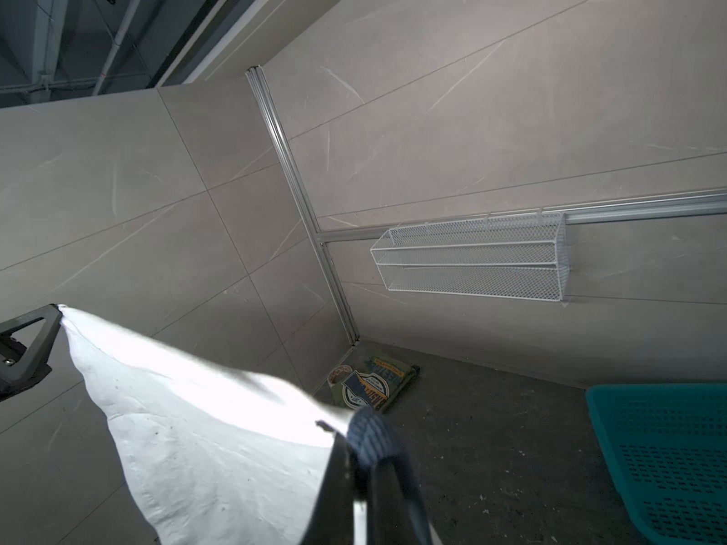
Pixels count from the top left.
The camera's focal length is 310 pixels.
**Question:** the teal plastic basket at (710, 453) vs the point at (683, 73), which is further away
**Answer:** The teal plastic basket at (710, 453).

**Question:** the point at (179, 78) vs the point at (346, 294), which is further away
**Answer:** The point at (346, 294).

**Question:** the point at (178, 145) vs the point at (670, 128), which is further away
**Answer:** The point at (178, 145).

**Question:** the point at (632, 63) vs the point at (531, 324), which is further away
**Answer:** The point at (531, 324).

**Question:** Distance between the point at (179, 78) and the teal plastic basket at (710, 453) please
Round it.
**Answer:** 139 cm.

